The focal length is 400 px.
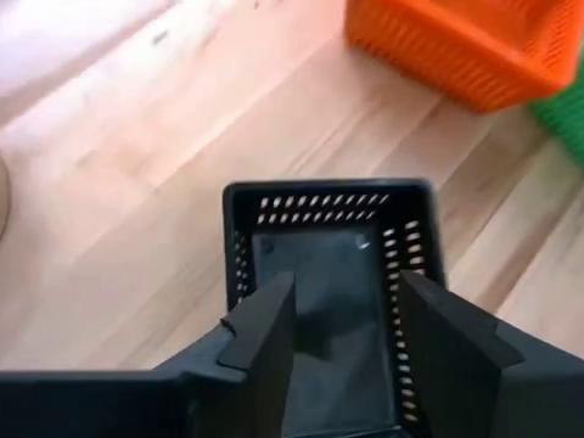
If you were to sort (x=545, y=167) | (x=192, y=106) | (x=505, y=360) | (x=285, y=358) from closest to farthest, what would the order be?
1. (x=505, y=360)
2. (x=285, y=358)
3. (x=192, y=106)
4. (x=545, y=167)

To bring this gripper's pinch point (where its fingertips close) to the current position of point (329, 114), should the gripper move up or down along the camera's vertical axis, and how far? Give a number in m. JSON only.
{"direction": "up", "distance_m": 0.094}

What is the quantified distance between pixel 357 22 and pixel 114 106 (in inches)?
6.71

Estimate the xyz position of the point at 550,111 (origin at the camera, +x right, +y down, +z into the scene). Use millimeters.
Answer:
(202, -84, 294)

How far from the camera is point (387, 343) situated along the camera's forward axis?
24.6 cm

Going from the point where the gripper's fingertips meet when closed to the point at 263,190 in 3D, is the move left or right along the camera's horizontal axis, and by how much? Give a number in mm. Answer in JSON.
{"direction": "left", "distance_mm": 30}

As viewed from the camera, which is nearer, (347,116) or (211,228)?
(211,228)

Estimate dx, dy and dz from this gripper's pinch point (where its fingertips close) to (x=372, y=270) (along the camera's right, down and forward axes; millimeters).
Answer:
(36, 14, 145)

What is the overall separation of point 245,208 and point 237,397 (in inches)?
6.47

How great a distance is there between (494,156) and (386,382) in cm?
18.9

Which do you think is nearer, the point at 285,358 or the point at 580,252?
the point at 285,358

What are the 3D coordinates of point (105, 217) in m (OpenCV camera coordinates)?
(-0.113, -0.001, 0.245)

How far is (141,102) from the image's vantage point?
263mm

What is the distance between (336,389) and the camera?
0.774 ft

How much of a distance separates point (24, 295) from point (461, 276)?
275 mm

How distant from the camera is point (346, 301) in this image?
9.73 inches

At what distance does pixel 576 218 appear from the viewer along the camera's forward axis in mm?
298

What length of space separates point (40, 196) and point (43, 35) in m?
0.11

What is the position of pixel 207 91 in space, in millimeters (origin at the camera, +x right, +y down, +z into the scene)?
(-57, -86, 271)

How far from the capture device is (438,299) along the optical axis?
0.08 meters

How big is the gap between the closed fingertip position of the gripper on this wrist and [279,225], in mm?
134

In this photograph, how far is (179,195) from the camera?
10.03 inches

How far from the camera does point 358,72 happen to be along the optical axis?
0.959 feet

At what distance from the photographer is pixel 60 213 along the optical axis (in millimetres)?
242

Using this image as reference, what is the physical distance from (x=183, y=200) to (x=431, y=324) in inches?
8.03

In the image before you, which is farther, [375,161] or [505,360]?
[375,161]

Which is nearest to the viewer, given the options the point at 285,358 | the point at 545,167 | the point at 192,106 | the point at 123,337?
the point at 285,358
